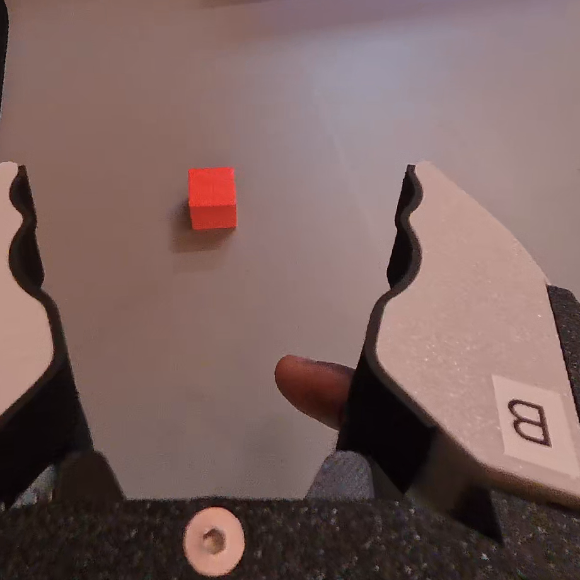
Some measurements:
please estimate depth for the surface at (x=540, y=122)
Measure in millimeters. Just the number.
266
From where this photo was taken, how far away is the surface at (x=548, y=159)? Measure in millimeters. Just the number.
257
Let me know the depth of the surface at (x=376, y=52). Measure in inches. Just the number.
11.0
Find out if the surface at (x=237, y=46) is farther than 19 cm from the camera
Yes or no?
yes
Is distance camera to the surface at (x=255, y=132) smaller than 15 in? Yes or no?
yes
